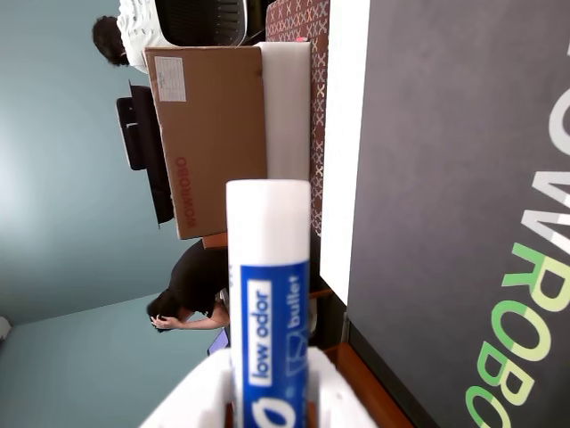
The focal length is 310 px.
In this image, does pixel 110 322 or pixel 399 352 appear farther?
pixel 110 322

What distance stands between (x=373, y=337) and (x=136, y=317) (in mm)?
3203

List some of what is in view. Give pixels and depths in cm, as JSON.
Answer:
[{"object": "cardboard box", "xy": [209, 134], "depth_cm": 61.5}]

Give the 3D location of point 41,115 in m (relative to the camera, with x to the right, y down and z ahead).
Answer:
(-1.795, -0.763, 2.284)

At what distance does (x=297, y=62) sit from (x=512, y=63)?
50.1cm

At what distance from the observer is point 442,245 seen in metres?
0.25

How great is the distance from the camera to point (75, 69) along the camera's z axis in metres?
2.24

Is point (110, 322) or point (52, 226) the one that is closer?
point (52, 226)

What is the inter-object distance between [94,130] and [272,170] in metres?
2.36

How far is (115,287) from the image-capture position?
3113 millimetres

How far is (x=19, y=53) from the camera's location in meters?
2.08

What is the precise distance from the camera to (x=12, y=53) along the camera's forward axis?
206.5 centimetres

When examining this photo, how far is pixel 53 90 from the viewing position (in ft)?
7.38

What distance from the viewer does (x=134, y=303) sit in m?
3.22

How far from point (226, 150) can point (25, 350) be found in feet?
10.82

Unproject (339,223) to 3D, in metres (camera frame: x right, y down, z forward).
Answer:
(0.073, 0.006, 0.396)

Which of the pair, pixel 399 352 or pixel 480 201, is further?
pixel 399 352

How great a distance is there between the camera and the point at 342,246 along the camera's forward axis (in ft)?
1.31
